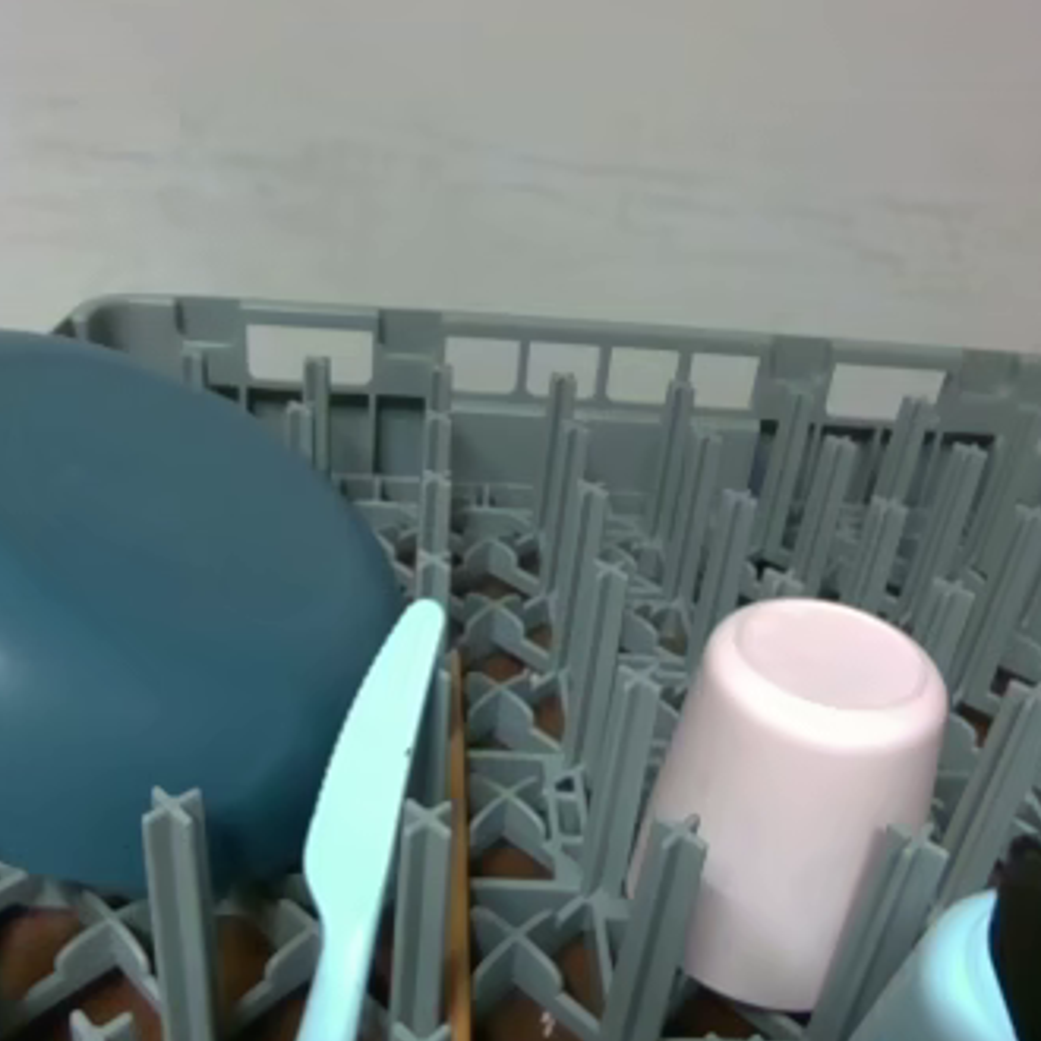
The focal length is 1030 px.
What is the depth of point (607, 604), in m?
0.312
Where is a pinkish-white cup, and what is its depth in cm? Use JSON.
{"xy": [802, 764], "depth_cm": 23.0}
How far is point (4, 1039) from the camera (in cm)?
25.4
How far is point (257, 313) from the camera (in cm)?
47.5
